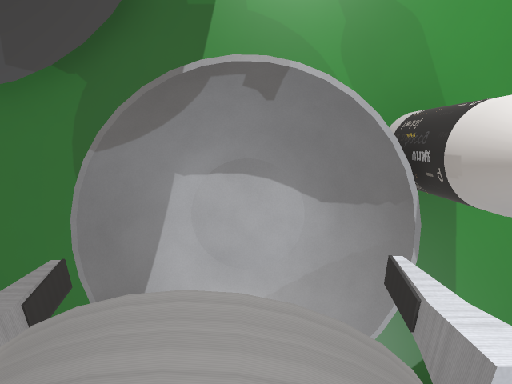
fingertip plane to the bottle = 43 mm
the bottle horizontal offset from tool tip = 92 mm right
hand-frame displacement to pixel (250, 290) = 6 mm right / 87 mm down / 98 mm forward
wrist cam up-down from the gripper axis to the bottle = 26 mm up
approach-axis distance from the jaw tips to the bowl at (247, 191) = 119 mm
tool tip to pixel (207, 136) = 122 mm
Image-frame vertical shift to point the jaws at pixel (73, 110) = Up
